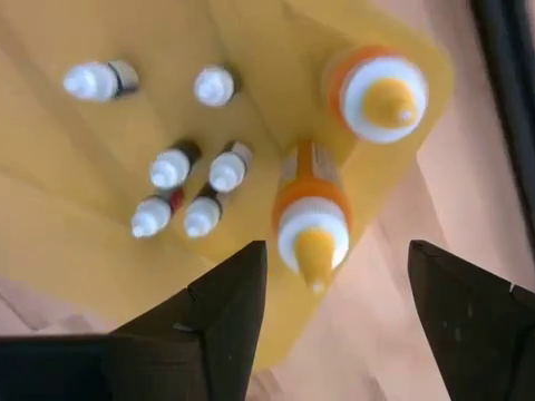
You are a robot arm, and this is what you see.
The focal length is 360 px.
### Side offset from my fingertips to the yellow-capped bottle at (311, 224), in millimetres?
10mm to the left

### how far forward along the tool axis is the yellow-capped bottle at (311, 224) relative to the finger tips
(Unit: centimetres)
approximately 2.7cm

